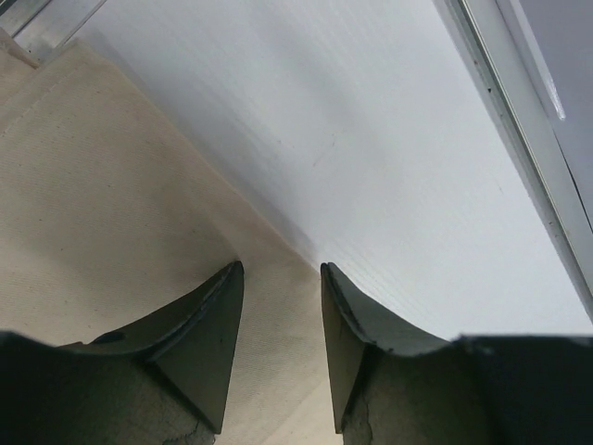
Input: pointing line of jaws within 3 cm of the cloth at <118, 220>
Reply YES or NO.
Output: NO
